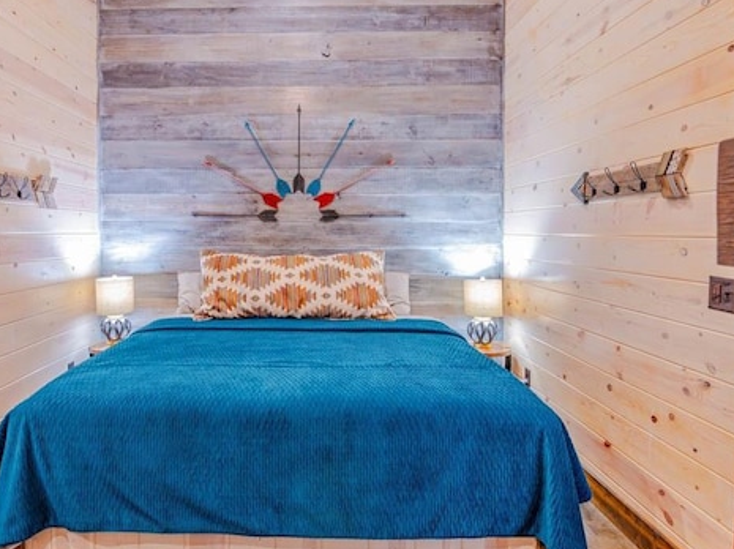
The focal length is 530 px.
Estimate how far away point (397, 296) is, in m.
3.21
